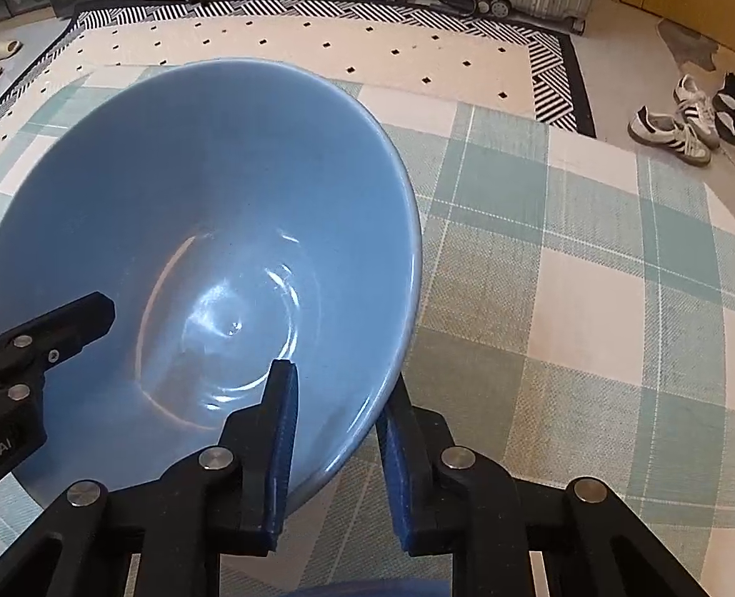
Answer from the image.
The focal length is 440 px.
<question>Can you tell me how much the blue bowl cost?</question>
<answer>No, I can't tell its price by looking.</answer>
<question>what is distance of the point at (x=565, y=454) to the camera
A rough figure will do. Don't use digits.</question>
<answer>two hundred eleven millimetres</answer>
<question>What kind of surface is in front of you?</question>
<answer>It's a table covered with a checked cloth in green, white and beige.</answer>
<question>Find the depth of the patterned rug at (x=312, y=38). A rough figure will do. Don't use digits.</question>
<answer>one thousand one hundred fifty-three millimetres</answer>
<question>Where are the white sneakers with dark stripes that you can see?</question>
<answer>On the floor, beyond the table</answer>
